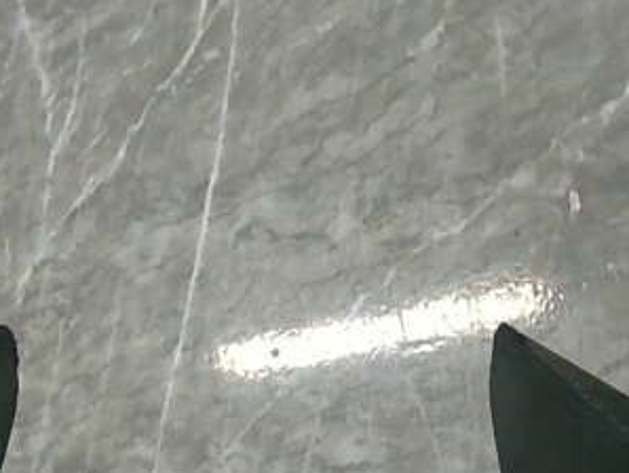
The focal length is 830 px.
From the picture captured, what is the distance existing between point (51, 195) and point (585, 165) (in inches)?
10.27

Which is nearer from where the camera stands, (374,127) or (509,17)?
(509,17)

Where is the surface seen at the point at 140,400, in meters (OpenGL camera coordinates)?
(-0.078, -0.073, -0.368)

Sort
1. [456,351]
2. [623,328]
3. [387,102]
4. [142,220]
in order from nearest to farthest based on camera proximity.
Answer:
[623,328]
[456,351]
[387,102]
[142,220]

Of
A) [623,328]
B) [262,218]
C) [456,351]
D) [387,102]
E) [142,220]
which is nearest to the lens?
[623,328]

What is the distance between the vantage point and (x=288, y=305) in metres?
0.334

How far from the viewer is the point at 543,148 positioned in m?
0.288

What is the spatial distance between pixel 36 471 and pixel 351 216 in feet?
0.678

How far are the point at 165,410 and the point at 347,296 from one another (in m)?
0.102

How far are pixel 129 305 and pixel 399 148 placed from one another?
14.7cm

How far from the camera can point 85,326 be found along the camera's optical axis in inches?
15.42

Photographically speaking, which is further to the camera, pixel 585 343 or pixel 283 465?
pixel 283 465

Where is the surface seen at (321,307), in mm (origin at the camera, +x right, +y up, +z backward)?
(3, -28, -326)

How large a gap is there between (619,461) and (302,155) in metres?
0.258

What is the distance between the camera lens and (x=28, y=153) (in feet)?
1.408

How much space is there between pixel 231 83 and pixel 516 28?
12.6 cm

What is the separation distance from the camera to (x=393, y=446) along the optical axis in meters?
0.302

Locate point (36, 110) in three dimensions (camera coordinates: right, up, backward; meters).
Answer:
(-0.146, 0.066, -0.429)

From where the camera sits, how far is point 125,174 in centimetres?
39.1

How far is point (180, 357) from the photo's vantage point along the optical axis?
35.9 centimetres

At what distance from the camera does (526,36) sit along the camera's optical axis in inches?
11.69

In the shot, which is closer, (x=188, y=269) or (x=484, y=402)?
(x=484, y=402)

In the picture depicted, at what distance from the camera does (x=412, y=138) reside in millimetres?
315
